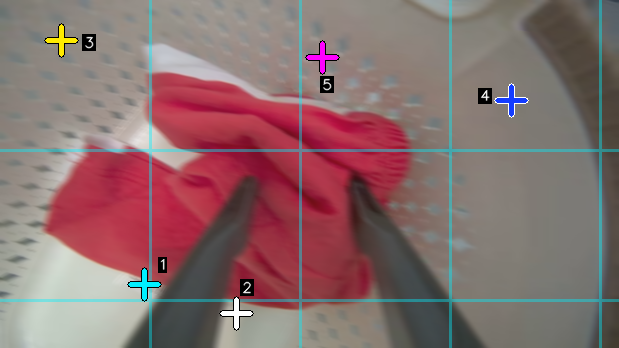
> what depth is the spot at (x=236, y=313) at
The distance between the lens and the spot at (x=236, y=313) is 0.166 meters.
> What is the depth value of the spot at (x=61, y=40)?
The camera is separated from the spot at (x=61, y=40) by 0.110 meters.
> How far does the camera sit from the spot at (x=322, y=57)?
The spot at (x=322, y=57) is at a depth of 0.104 meters.
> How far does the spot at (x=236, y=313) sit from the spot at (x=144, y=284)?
Measured in 3D, the distance from the spot at (x=144, y=284) to the spot at (x=236, y=313) is 0.071 meters.
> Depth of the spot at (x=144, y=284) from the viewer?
By my estimate, the spot at (x=144, y=284) is 0.168 meters from the camera.
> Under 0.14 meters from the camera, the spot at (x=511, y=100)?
Yes.
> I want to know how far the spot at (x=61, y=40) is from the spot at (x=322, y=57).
The real-world distance between the spot at (x=61, y=40) and the spot at (x=322, y=57) is approximately 0.132 meters.
